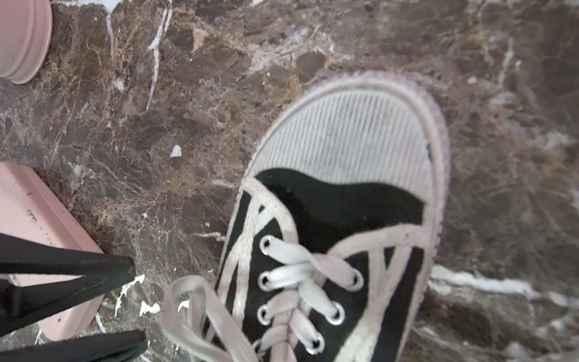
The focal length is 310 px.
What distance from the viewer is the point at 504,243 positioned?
0.15 m

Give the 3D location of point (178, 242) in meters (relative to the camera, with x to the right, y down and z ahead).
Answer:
(-0.078, 0.041, 0.207)

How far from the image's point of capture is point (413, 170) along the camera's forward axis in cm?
12.9

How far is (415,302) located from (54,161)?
0.31 meters

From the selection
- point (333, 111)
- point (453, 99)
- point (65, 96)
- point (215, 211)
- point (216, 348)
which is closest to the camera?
point (216, 348)

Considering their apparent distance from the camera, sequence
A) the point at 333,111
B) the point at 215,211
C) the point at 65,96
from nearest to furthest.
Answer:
the point at 333,111 < the point at 215,211 < the point at 65,96

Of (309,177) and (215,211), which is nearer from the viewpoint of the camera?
(309,177)

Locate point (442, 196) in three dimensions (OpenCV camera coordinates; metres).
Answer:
(0.056, 0.007, 0.130)

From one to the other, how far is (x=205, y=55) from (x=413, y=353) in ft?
0.67

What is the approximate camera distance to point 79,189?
0.810 ft

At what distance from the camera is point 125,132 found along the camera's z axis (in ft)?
0.77

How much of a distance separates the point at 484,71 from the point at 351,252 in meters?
0.10

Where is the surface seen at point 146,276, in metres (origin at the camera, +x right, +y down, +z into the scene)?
(-0.107, 0.067, 0.213)

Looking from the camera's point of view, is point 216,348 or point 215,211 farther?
point 215,211

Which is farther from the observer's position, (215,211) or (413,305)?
(215,211)

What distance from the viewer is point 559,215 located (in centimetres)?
14.7

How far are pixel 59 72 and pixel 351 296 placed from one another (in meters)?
0.31

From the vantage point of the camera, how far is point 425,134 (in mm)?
130

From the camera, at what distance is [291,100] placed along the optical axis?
0.626 feet

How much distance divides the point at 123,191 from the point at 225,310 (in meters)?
0.15

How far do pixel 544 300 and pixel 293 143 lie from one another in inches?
4.69

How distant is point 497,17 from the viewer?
0.536 feet

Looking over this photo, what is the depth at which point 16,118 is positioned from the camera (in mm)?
290
